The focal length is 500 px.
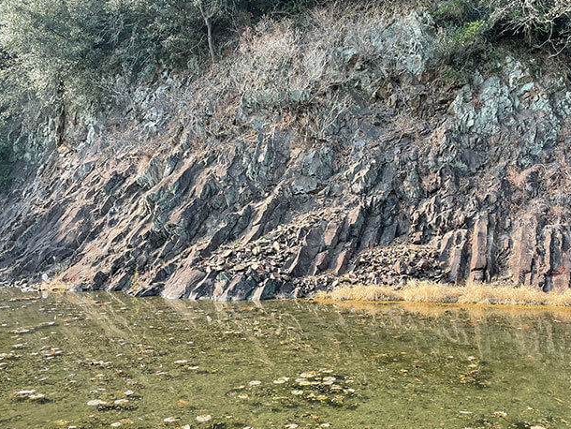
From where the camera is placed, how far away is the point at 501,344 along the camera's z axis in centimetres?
911

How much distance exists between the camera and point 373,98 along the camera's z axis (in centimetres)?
2017

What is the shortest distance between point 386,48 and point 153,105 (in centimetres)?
1163

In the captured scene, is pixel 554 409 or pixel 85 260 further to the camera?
pixel 85 260

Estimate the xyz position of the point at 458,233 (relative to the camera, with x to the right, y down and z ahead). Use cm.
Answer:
(558, 62, 1579)

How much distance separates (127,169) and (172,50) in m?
7.35

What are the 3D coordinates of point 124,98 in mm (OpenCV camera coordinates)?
(-8300, -5993, 26245)

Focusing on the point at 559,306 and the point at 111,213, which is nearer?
the point at 559,306

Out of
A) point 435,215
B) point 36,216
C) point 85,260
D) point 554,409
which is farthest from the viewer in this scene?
point 36,216

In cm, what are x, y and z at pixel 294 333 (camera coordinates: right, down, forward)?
(19, 251, 1042)

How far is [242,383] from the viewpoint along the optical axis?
727 cm

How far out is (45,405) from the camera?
667 centimetres

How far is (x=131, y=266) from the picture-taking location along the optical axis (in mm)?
18383

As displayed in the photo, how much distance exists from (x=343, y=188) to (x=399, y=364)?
1074cm

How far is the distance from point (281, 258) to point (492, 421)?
11236 millimetres

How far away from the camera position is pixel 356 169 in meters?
18.4

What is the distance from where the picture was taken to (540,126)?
56.9ft

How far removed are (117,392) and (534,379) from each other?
5.96 metres

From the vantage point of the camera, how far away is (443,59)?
19.4m

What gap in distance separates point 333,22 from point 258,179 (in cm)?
858

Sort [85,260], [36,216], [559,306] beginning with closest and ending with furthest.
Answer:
[559,306]
[85,260]
[36,216]

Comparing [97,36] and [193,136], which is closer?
[193,136]

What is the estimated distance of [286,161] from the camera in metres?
19.6
